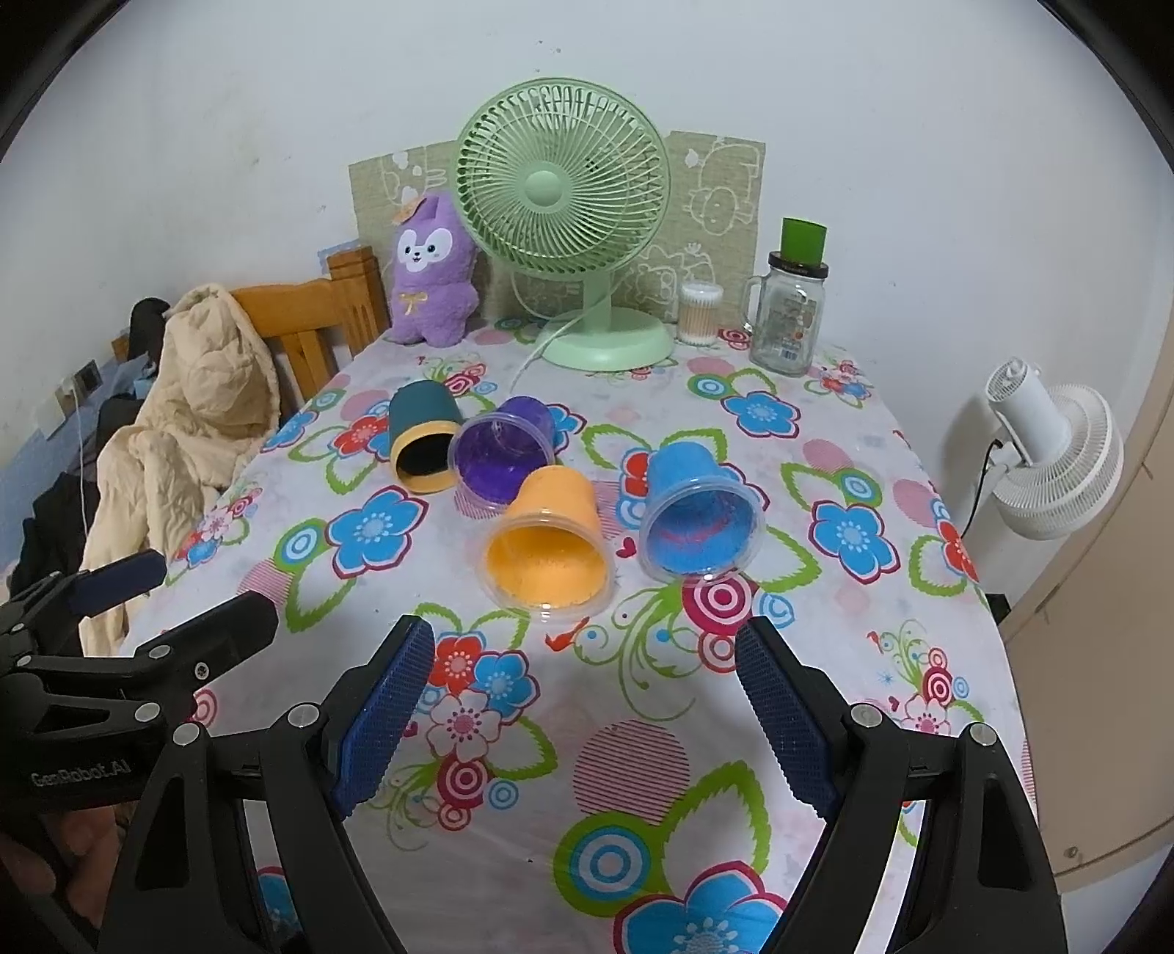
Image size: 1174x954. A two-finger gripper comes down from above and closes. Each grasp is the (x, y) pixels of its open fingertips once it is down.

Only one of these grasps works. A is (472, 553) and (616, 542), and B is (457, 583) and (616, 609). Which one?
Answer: A

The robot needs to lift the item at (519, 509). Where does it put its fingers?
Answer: [[492, 517], [624, 522]]

